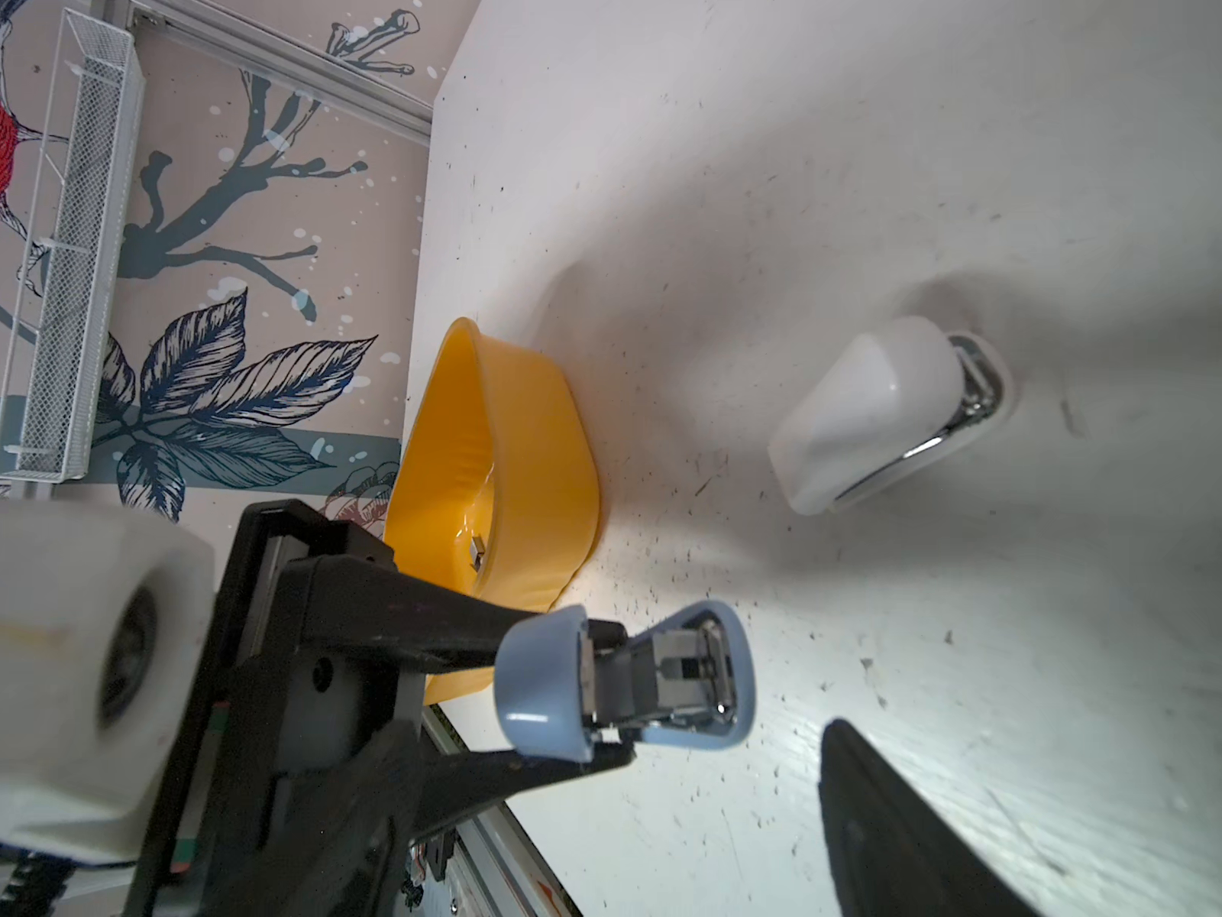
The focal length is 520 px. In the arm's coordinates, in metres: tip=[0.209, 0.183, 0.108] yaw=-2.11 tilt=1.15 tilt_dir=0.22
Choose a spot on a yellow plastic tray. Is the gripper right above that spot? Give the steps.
Yellow plastic tray: at (545, 445)
Spot straight below the gripper: (612, 745)
Gap right in the picture ≈ -0.132 m
Gap up in the picture ≈ 0.091 m
Picture right, in the arm's axes = (cos(yaw), sin(yaw)) = (cos(-2.11), sin(-2.11)) = (-0.513, -0.858)
Picture up, in the arm's axes = (-sin(yaw), cos(yaw)) = (0.858, -0.513)
Move = gap right · picture right + gap up · picture up = -0.132 · (-0.513, -0.858) + 0.091 · (0.858, -0.513) = (0.146, 0.067) m
New position = tip + move = (0.209, 0.183) + (0.146, 0.067) = (0.355, 0.250) m
Length of the move = √(0.146² + 0.067²) = 0.161 m
Lined up (within 0.02 m)? 0.161 ≥ 0.02, so no
